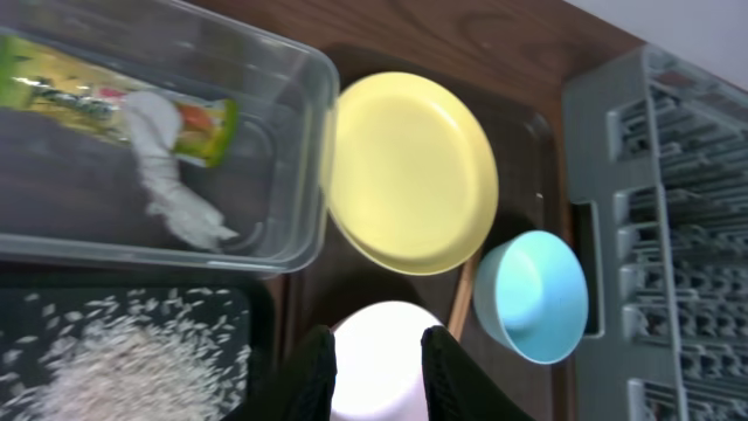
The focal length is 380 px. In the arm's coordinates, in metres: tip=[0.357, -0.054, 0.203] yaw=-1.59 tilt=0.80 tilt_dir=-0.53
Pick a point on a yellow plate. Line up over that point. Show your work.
Yellow plate: at (414, 186)
Spot straight below the gripper: (245, 311)
Gap right in the picture ≈ 0.143 m
Gap up in the picture ≈ 0.114 m
Picture right, in the arm's axes = (cos(yaw), sin(yaw)) = (cos(-1.59), sin(-1.59)) = (-0.019, -1.000)
Picture up, in the arm's axes = (-sin(yaw), cos(yaw)) = (1.000, -0.019)
Move = gap right · picture right + gap up · picture up = 0.143 · (-0.019, -1.000) + 0.114 · (1.000, -0.019) = (0.111, -0.145) m
Goal = tip + move = (0.357, -0.054) + (0.111, -0.145) = (0.468, -0.199) m
Distance to move = √(0.111² + (-0.145)²) = 0.183 m
Lined up before the move (within 0.02 m)? 0.183 ≥ 0.02, so no
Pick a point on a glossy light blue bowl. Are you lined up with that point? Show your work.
Glossy light blue bowl: at (531, 285)
Spot straight below the gripper: (245, 311)
Gap right in the picture ≈ 0.286 m
Gap up in the picture ≈ 0.024 m
Picture right, in the arm's axes = (cos(yaw), sin(yaw)) = (cos(-1.59), sin(-1.59)) = (-0.019, -1.000)
Picture up, in the arm's axes = (-sin(yaw), cos(yaw)) = (1.000, -0.019)
Move = gap right · picture right + gap up · picture up = 0.286 · (-0.019, -1.000) + 0.024 · (1.000, -0.019) = (0.019, -0.286) m
Goal = tip + move = (0.357, -0.054) + (0.019, -0.286) = (0.376, -0.340) m
Distance to move = √(0.019² + (-0.286)²) = 0.287 m
Lined up (within 0.02 m)? 0.287 ≥ 0.02, so no
